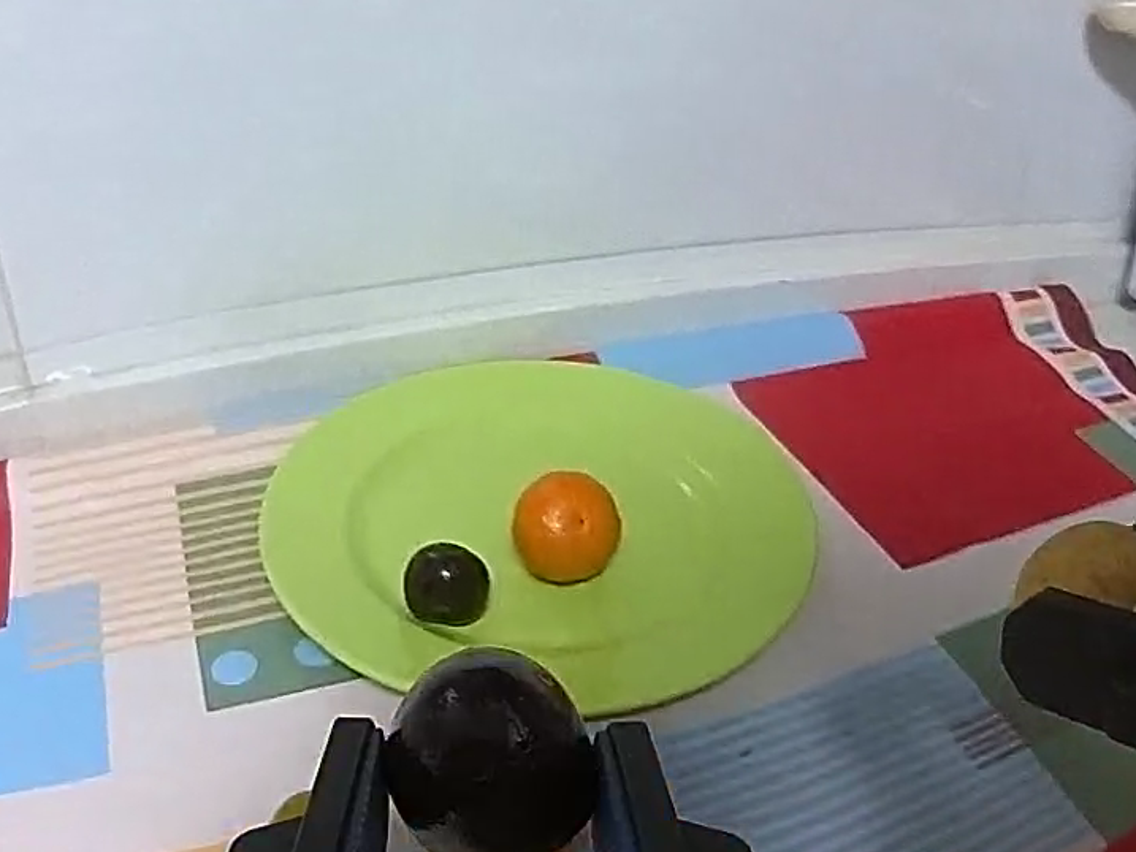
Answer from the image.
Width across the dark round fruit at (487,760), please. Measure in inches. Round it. roughly 1 inch
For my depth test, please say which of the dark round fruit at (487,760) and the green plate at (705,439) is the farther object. The green plate lies farther out.
